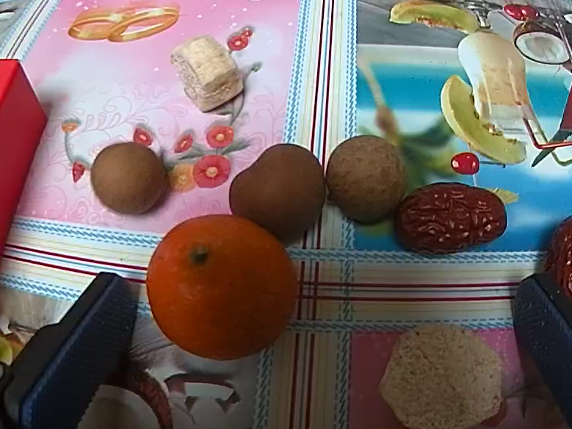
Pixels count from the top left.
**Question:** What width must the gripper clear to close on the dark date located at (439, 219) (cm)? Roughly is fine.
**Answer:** 2

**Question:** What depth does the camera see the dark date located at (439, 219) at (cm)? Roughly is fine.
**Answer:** 11

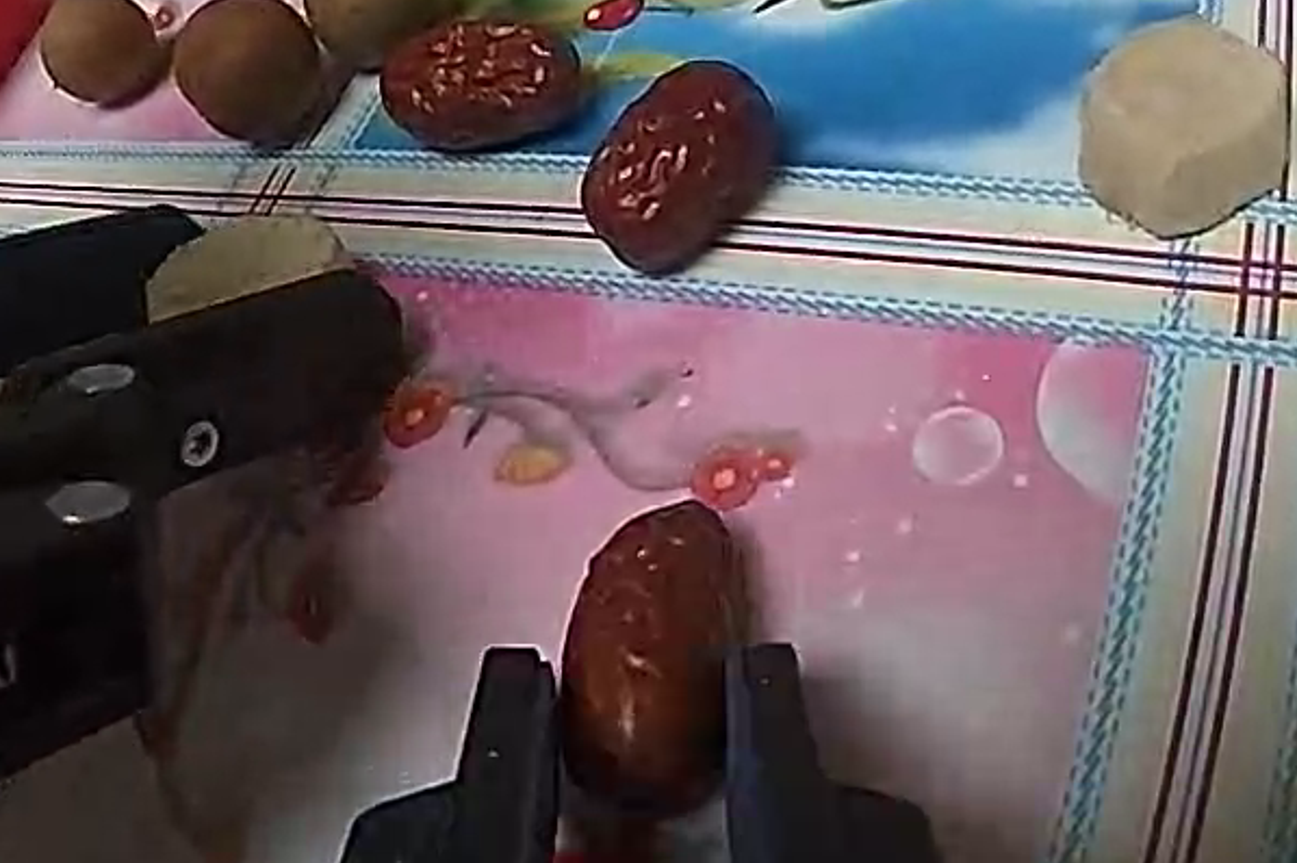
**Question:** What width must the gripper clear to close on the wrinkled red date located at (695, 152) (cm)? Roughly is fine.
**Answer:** 3

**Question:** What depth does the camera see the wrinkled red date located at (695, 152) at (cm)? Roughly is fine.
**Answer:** 16

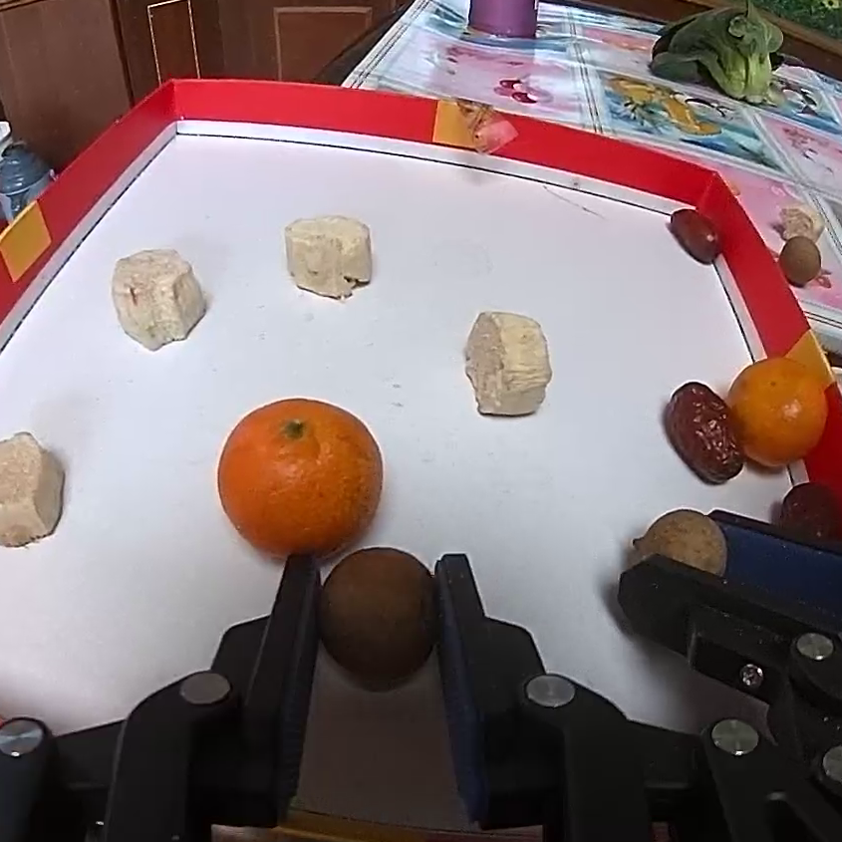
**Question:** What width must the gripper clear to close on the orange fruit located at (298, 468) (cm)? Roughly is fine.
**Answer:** 3

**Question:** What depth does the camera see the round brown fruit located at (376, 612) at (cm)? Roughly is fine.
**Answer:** 11

